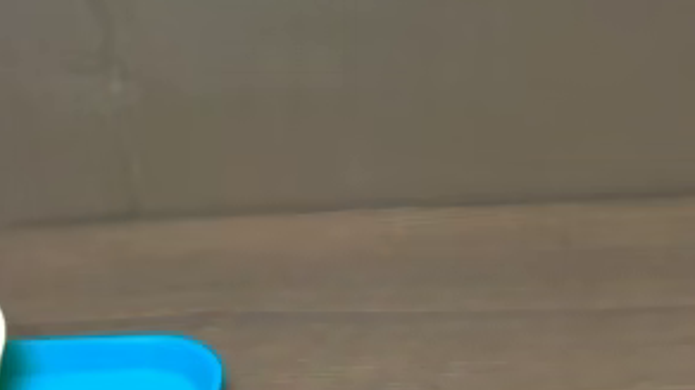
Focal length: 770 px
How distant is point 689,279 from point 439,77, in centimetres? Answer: 22.7 centimetres
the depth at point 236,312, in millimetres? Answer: 489 millimetres
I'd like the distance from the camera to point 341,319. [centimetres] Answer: 47.4 centimetres
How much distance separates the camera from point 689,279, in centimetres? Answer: 48.9 centimetres
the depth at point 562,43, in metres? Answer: 0.567 metres
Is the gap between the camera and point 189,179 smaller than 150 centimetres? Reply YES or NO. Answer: YES
